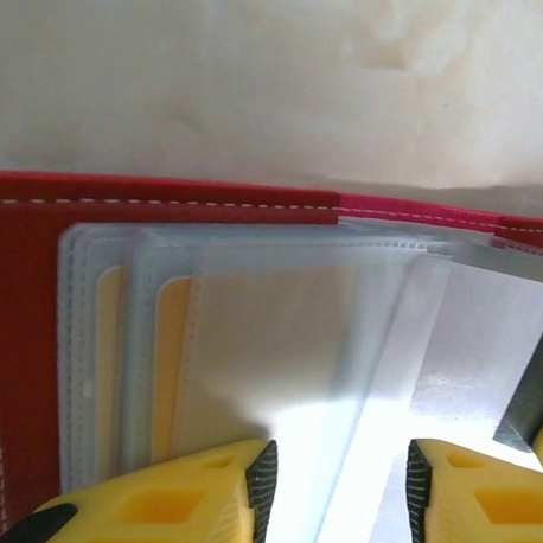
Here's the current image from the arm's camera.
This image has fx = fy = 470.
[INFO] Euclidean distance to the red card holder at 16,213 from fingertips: 7.0 cm.
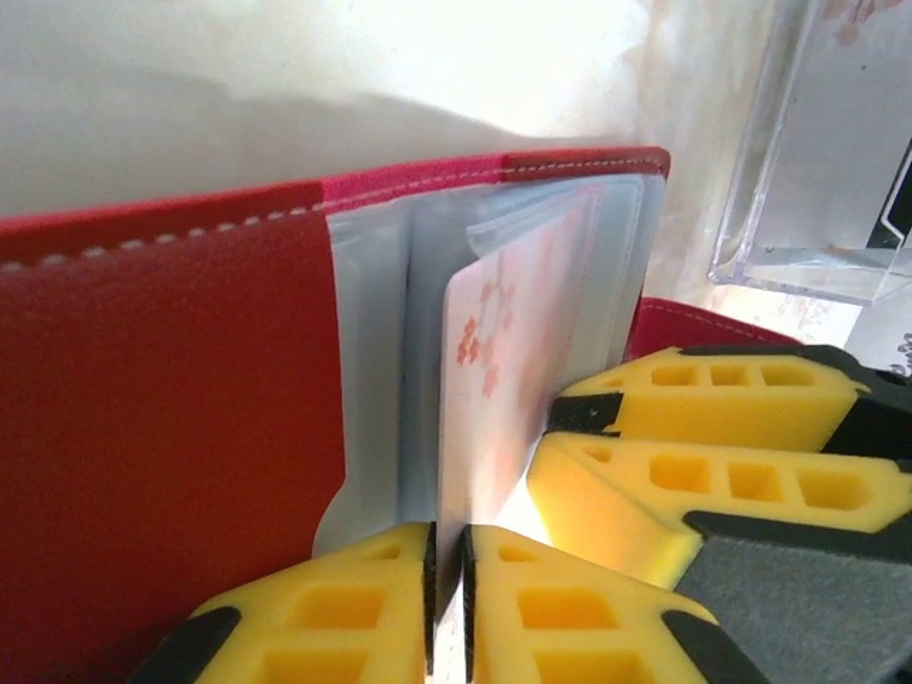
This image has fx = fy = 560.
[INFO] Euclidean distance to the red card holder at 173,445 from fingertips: 5.1 cm.
